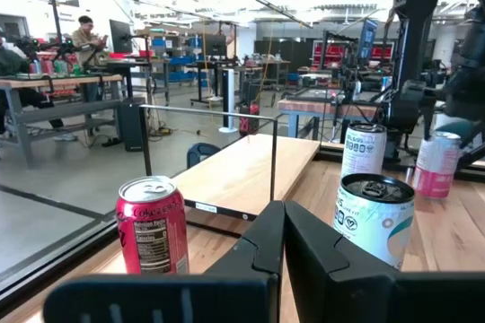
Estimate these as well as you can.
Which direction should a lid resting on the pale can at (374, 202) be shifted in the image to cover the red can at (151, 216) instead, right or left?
left
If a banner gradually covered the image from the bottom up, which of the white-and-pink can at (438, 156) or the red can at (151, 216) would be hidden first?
the red can
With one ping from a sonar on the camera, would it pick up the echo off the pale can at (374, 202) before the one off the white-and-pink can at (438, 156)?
yes
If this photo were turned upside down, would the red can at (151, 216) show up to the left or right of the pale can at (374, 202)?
right
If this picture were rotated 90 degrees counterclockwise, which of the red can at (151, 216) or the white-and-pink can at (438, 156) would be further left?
the white-and-pink can
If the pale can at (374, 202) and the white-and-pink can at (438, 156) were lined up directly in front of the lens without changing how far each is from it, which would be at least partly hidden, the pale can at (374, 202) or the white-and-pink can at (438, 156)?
the white-and-pink can
